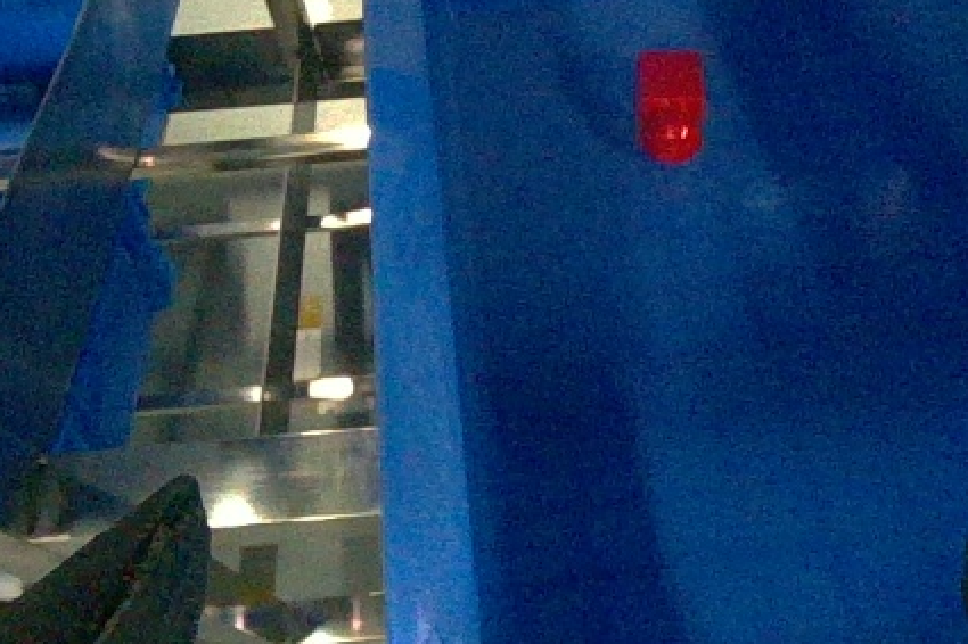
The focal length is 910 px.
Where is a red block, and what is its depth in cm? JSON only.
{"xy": [668, 105], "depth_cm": 45.3}
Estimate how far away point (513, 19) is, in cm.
53.6
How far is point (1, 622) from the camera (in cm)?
7.4
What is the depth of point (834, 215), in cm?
44.3
